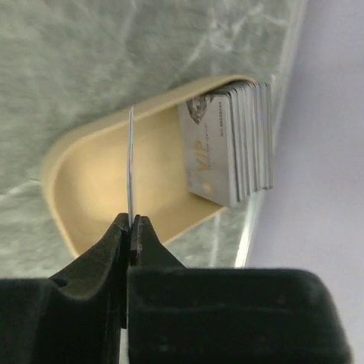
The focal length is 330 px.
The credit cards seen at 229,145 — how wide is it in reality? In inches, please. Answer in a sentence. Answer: The credit cards seen at 229,145 has a width of 2.7 in.
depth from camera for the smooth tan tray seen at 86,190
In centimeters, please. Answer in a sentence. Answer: Relative to the camera, the smooth tan tray seen at 86,190 sits at a depth of 25.3 cm.
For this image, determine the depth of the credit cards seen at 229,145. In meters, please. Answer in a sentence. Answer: The distance between the lens and the credit cards seen at 229,145 is 0.237 m.
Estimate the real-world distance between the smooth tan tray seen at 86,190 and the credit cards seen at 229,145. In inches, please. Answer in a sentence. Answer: Measured point to point, the smooth tan tray seen at 86,190 and the credit cards seen at 229,145 are 4.4 in apart.
